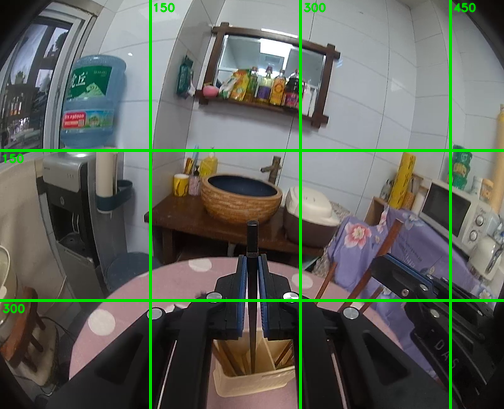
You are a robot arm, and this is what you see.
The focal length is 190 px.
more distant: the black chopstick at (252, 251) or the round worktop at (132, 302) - The round worktop
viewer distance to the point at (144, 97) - 60.9 centimeters
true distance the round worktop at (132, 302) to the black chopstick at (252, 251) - 41.1 centimeters
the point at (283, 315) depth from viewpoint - 6.9 centimeters
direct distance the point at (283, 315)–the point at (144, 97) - 88.0 centimeters
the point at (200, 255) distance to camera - 95.4 centimeters
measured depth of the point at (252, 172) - 112.8 centimeters
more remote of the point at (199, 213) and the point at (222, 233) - The point at (199, 213)
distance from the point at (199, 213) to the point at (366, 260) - 78.5 centimeters
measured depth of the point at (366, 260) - 73.1 centimeters
